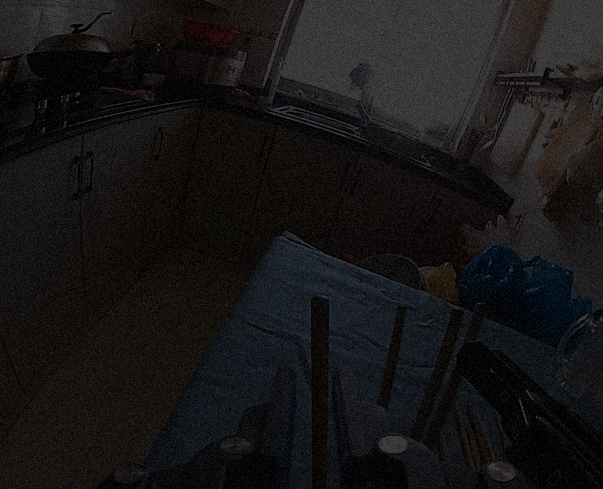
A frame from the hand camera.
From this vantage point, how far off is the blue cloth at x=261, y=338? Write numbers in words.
forty centimetres
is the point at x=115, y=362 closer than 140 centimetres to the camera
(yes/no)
yes
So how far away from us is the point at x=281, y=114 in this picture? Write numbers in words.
one hundred fifty centimetres
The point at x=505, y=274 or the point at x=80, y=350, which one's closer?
the point at x=505, y=274
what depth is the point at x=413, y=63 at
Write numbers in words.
one hundred seventy-eight centimetres
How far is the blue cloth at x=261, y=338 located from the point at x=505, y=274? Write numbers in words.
seventy-three centimetres
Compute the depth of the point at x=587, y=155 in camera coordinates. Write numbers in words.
seventy-eight centimetres
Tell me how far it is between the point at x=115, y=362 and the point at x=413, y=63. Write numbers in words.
two hundred nine centimetres
